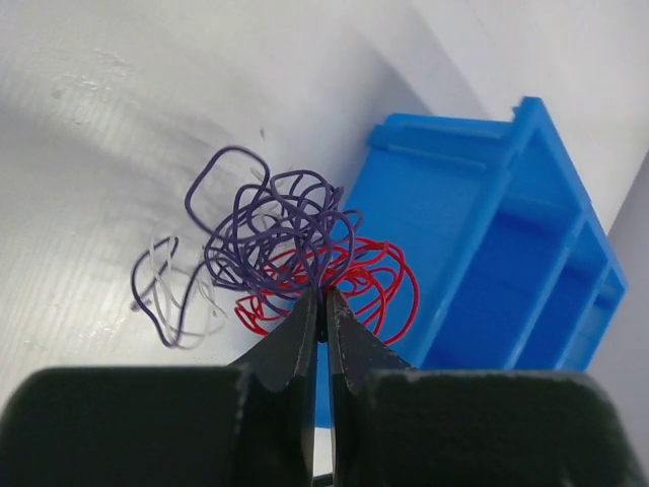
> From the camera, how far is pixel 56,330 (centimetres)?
20.0 centimetres
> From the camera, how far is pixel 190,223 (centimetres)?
22.6 centimetres
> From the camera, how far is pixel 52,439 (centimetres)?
3.0 centimetres
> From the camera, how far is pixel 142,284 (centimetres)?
22.0 centimetres
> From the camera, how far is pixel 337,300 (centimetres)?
12.4 centimetres
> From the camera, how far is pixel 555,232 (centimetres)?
31.7 centimetres
